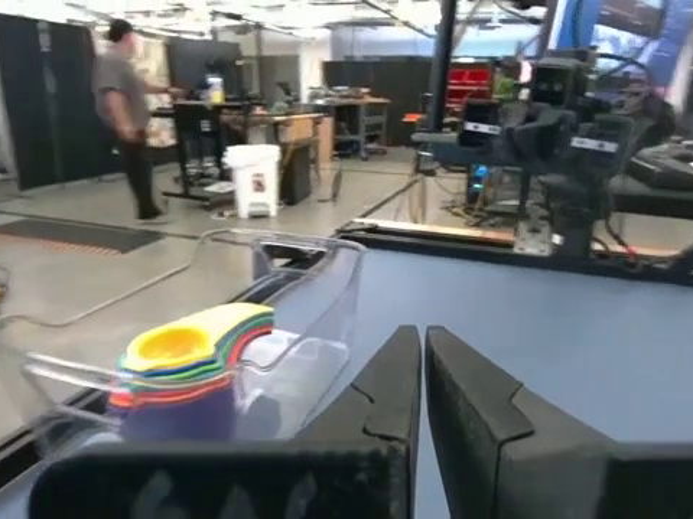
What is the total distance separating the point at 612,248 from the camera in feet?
2.173

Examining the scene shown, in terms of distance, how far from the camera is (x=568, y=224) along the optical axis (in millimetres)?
661

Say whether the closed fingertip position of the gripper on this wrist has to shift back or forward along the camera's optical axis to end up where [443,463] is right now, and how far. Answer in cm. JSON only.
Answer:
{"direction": "back", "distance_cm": 2.5}

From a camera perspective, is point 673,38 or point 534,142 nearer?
point 534,142

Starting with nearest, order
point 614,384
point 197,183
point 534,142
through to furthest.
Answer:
point 614,384
point 534,142
point 197,183

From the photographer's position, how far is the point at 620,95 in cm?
67.7

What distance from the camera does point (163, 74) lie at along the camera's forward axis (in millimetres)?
4667

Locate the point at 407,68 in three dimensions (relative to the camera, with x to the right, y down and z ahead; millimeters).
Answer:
(719, -2222, 5410)

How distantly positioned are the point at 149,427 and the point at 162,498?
0.964ft

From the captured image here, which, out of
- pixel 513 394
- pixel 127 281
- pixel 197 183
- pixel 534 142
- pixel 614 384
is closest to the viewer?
pixel 513 394

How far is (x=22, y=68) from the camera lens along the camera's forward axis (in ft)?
16.145

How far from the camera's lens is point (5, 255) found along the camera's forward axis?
3410mm

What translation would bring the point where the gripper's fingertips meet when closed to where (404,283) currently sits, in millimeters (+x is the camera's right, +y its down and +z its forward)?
(62, 12, 519)

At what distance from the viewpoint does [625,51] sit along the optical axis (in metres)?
1.094

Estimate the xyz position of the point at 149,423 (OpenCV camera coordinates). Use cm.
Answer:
(-12.1, 10.2, 29.6)

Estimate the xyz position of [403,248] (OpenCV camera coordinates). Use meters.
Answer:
(0.094, -0.017, 0.759)

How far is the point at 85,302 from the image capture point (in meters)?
2.671

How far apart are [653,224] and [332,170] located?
5296 mm

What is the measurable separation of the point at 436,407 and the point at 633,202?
1.078 metres

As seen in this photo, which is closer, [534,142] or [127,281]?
[534,142]

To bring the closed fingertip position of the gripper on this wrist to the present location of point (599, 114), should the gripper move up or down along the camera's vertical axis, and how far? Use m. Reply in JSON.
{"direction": "up", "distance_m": 0.174}

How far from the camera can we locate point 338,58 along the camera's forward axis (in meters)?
5.499

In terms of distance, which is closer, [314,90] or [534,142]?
[534,142]

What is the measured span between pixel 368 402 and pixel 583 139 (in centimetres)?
50.8

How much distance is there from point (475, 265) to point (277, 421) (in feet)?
1.429

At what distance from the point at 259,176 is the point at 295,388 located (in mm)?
4197

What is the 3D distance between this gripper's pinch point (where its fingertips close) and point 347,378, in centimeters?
31.8
